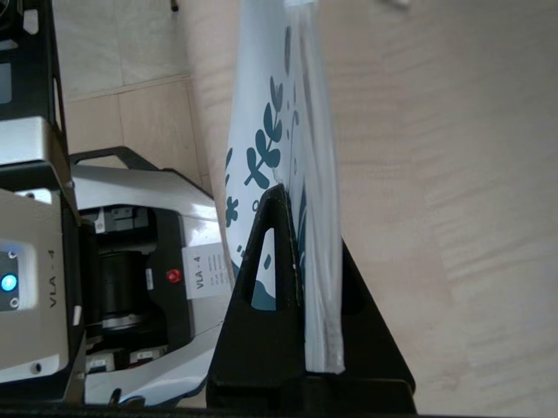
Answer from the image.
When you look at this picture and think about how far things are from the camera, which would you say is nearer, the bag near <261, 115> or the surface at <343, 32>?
The bag near <261, 115>.
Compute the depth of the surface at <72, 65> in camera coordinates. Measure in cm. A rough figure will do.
125 centimetres.
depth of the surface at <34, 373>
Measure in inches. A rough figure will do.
14 inches.
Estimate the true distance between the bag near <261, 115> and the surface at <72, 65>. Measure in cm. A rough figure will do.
139 centimetres.
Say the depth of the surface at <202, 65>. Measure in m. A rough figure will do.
0.27 metres.
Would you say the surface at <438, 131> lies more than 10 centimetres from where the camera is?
Yep.
